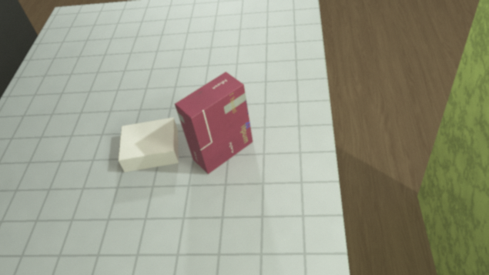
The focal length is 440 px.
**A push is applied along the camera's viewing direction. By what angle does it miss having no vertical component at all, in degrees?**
48

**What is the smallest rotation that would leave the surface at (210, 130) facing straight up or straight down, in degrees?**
90

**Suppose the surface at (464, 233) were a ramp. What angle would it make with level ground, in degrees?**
90

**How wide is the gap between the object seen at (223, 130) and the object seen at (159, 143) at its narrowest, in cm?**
2.1

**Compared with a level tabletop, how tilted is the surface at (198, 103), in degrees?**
0

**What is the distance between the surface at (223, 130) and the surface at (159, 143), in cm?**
10.6

